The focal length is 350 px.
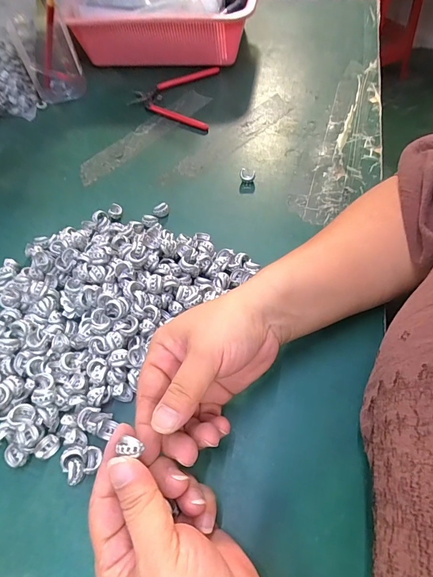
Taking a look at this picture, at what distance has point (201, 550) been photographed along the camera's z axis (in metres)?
0.17

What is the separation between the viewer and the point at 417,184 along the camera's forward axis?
10.96 inches

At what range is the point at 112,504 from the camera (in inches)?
7.75

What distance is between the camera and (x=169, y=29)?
496mm

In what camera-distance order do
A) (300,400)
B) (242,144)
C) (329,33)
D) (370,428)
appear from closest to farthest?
(370,428), (300,400), (242,144), (329,33)

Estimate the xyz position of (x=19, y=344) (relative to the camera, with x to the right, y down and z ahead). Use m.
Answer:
(-0.172, 0.049, 0.308)

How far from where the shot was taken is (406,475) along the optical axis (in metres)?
0.17

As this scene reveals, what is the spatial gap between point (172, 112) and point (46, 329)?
1.147 feet

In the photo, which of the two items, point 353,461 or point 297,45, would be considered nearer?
point 353,461

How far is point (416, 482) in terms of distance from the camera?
0.555 feet

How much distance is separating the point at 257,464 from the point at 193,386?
0.10 m

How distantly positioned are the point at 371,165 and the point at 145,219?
27.6 cm

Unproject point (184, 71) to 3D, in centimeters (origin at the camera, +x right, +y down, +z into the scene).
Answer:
(-5.1, -34.9, 56.8)

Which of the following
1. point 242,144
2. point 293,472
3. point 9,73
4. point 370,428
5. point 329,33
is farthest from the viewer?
point 329,33

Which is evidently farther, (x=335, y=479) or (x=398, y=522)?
(x=335, y=479)

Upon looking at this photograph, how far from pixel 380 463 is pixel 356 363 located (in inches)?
4.15

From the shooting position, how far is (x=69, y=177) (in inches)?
17.83

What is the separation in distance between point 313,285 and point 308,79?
0.44 metres

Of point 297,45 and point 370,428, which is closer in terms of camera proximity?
point 370,428

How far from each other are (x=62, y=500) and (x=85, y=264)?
0.19m

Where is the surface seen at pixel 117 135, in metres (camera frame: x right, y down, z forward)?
(-0.137, -0.213, 0.492)

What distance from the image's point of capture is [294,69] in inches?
21.97

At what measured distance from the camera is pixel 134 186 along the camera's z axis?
0.43m
